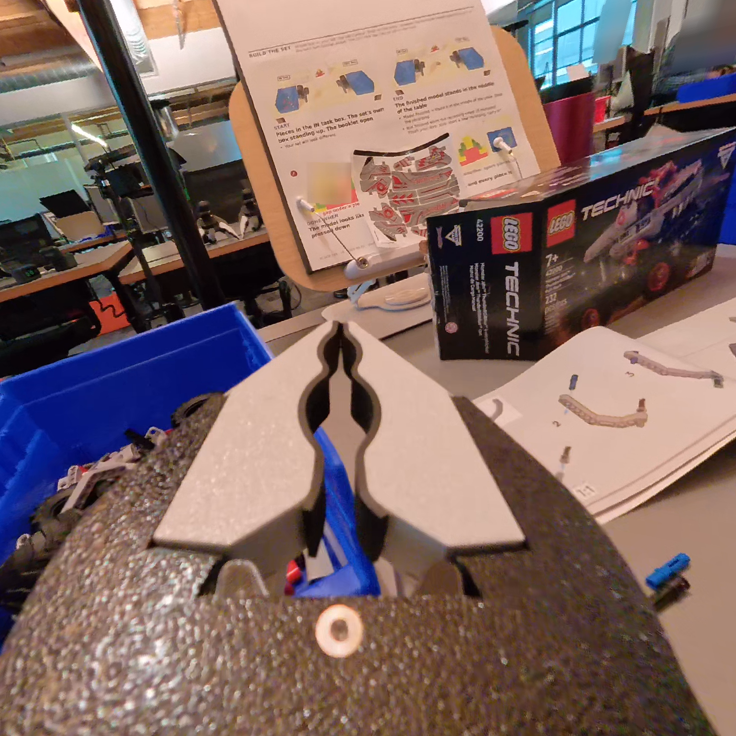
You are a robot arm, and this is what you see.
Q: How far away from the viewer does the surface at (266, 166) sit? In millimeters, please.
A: Around 384 millimeters.
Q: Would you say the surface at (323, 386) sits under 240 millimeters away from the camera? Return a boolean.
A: True
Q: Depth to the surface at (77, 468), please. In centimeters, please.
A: Around 32.3 centimeters.
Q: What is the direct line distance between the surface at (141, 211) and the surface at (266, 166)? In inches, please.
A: Around 134.2 inches.
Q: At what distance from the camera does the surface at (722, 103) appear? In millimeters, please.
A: Around 2614 millimeters.
